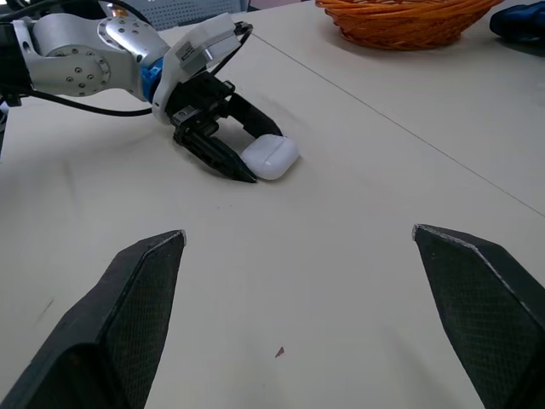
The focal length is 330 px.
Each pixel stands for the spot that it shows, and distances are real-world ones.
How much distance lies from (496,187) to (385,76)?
0.23 m

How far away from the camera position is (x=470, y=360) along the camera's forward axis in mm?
75

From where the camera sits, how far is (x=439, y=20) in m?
0.44

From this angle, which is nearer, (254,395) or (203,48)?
(254,395)

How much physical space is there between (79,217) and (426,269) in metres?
0.28

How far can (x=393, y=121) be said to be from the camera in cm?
35.7

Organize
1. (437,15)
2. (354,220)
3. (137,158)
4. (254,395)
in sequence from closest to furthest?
(254,395) < (354,220) < (137,158) < (437,15)

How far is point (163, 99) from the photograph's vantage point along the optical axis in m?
0.31

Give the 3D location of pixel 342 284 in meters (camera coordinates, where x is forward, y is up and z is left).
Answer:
(0.214, -0.050, -0.044)

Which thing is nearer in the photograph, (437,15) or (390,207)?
(390,207)

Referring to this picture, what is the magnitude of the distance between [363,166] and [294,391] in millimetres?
198

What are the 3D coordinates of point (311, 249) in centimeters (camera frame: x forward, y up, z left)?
(23.8, -3.0, -2.6)

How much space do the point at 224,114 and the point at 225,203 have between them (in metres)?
0.10

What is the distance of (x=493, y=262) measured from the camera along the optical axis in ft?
0.23

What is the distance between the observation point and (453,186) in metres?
0.28

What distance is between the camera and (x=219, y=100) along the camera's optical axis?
0.32m

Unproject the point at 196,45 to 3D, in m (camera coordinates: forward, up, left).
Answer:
(0.267, 0.130, 0.063)

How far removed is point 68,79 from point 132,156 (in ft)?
0.29

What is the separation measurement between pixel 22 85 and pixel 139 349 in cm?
32.8

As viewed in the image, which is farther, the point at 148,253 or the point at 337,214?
the point at 337,214

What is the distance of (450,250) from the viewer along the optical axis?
8.5 centimetres

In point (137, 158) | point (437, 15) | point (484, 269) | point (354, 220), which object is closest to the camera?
point (484, 269)

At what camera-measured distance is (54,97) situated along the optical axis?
0.32 metres
